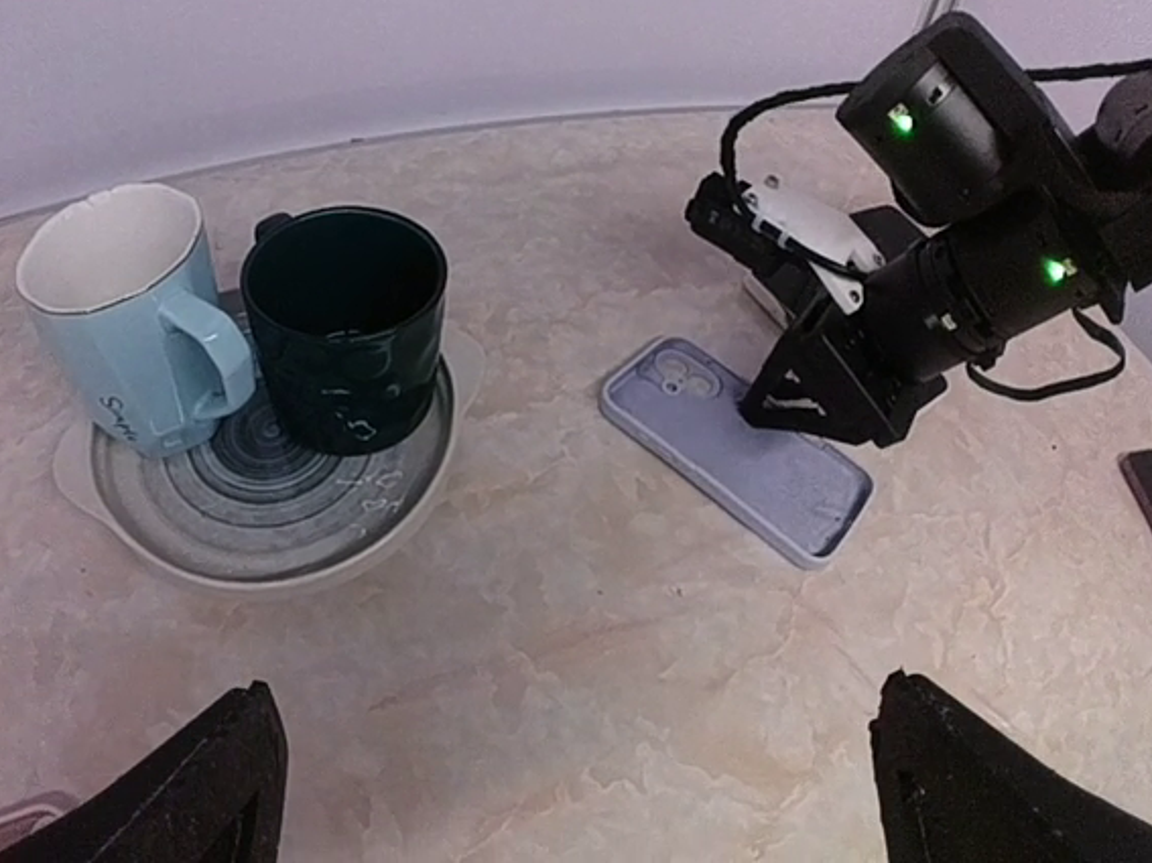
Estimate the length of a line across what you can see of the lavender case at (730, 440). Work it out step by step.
Actual size ~ 15.1 cm
Endpoints: (631, 363), (847, 531)
Apparent size = sqrt((847 - 631)**2 + (531 - 363)**2) = 274 px
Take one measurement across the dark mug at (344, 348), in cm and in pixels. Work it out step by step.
Actual size ~ 11.4 cm
Endpoints: (344, 208), (344, 453)
Apparent size = 453 - 208 = 245 px
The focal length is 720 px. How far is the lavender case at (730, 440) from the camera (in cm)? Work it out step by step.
Distance from the camera = focal length * actual size / apparent size = 720 * 15.1 / 274 = 39.7 cm
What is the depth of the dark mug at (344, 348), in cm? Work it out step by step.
Distance from the camera = focal length * actual size / apparent size = 720 * 11.4 / 245 = 33.5 cm
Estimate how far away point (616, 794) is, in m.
0.253
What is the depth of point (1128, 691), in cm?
29.9
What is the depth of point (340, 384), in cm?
28.7
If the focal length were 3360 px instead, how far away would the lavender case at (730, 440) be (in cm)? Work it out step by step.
Distance from the camera = focal length * actual size / apparent size = 3360 * 15.1 / 274 = 185.2 cm
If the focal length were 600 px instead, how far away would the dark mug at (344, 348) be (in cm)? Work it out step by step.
Distance from the camera = focal length * actual size / apparent size = 600 * 11.4 / 245 = 27.9 cm
